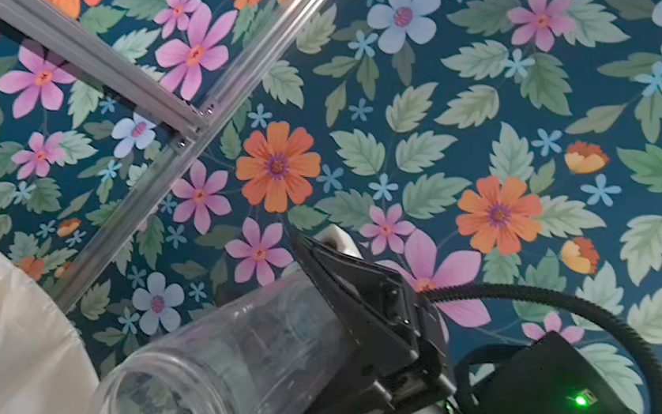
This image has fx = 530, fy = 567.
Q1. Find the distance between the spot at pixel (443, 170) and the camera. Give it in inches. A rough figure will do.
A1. 29

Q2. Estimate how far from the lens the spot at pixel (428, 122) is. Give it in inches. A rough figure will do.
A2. 29

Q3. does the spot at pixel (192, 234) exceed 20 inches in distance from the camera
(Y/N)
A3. Y

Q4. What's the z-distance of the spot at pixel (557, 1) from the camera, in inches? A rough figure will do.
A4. 29

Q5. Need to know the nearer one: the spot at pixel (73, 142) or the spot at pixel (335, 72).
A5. spot at pixel (73, 142)

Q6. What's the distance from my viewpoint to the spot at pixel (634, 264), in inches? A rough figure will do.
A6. 27

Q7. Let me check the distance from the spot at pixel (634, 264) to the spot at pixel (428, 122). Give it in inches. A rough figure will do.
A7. 11

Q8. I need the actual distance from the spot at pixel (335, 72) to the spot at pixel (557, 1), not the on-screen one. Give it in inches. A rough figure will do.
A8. 10

